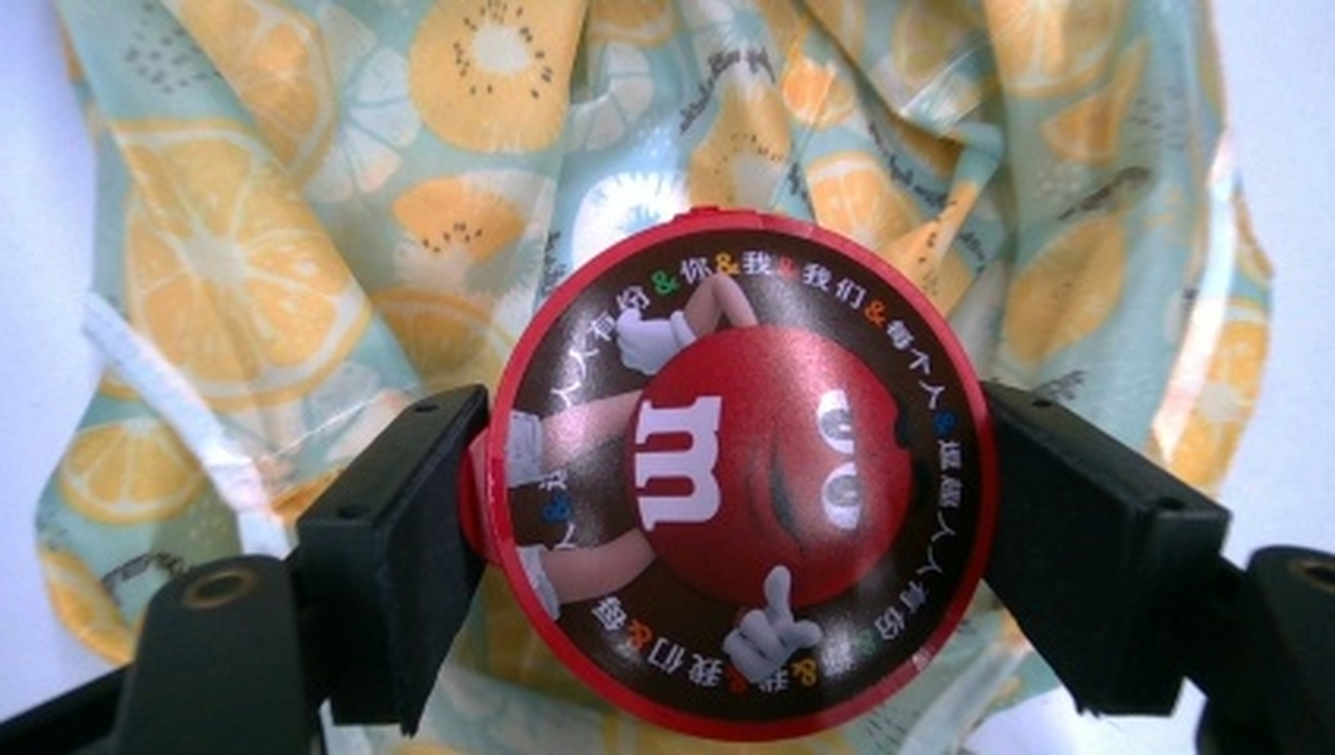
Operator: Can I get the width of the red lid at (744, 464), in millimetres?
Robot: Close to 63 mm.
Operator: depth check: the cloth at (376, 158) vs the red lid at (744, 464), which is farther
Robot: The cloth is the more distant one.
